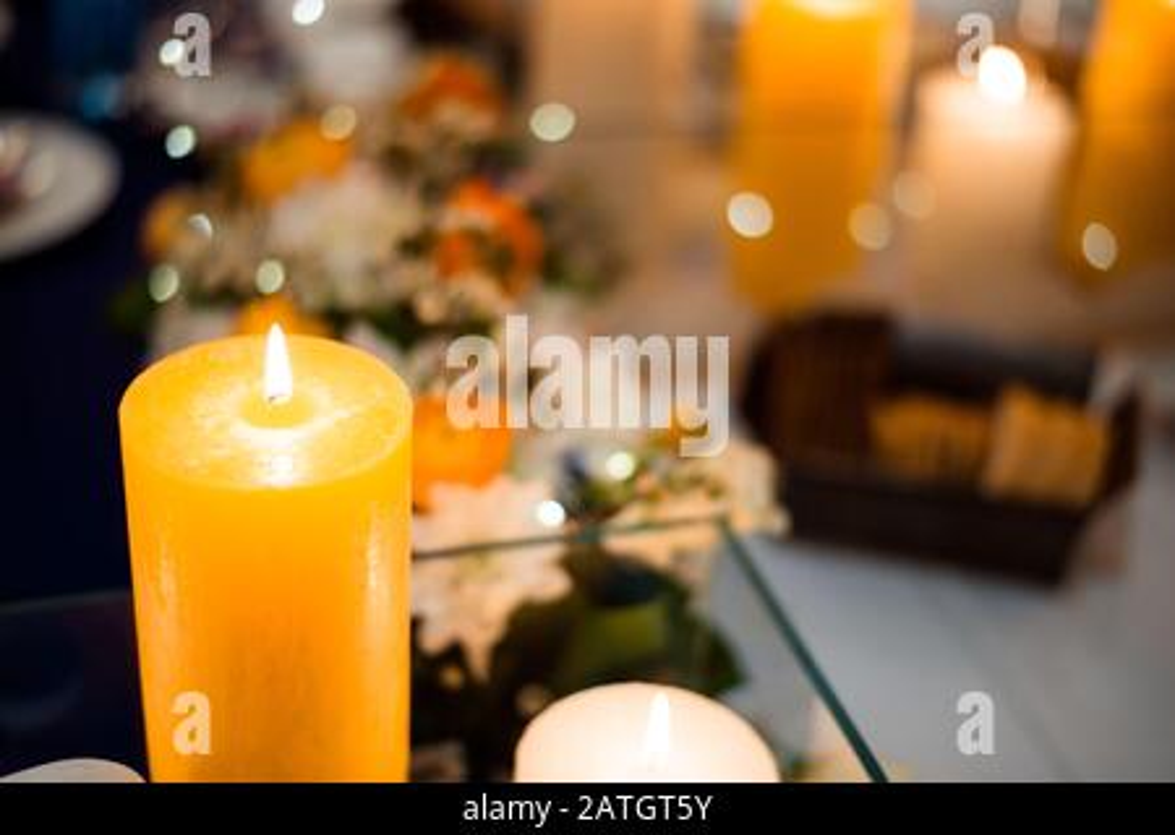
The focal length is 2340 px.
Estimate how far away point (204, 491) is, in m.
0.607
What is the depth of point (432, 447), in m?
0.814
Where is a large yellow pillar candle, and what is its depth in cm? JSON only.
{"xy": [272, 559], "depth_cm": 61.7}
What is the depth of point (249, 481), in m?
0.610
